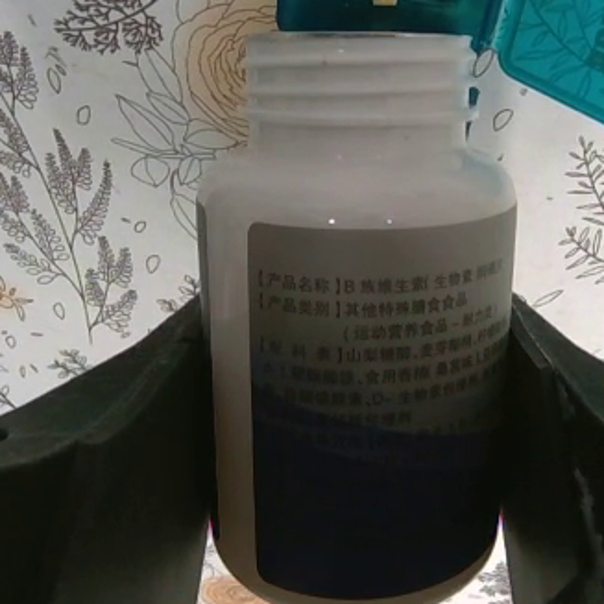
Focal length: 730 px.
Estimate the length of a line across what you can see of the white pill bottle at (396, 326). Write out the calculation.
Actual span ≈ 4.4 cm
Edges: (207, 326), (507, 326)
Span in the image = 507 - 207 = 300 px
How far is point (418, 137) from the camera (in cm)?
9.8
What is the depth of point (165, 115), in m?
0.170
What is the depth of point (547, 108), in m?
0.166
